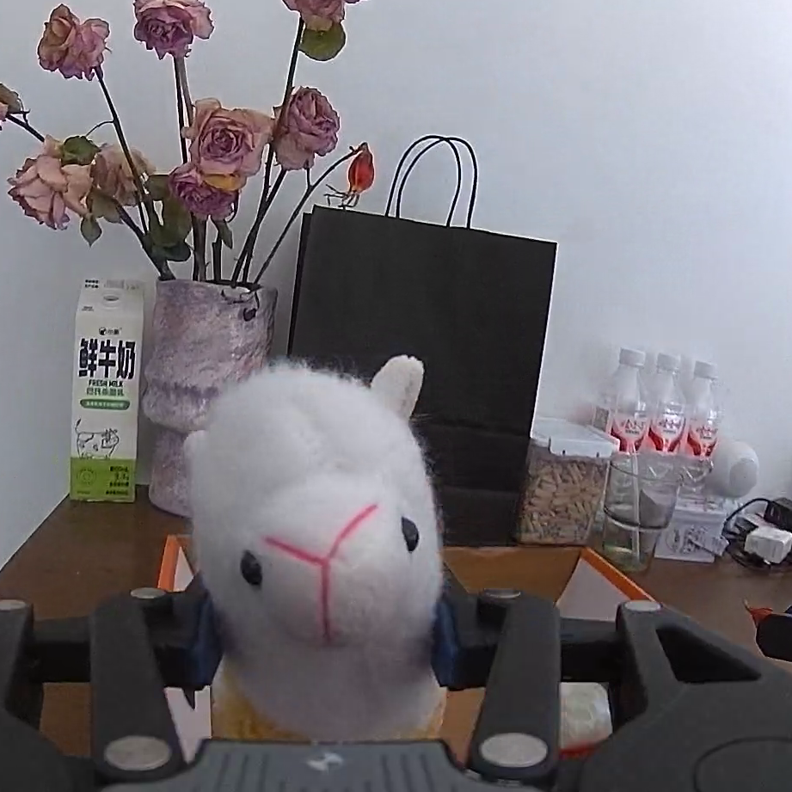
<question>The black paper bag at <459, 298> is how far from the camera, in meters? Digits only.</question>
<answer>0.627</answer>
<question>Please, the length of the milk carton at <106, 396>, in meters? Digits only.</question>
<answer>0.232</answer>
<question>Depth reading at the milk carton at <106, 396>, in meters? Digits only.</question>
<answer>0.637</answer>
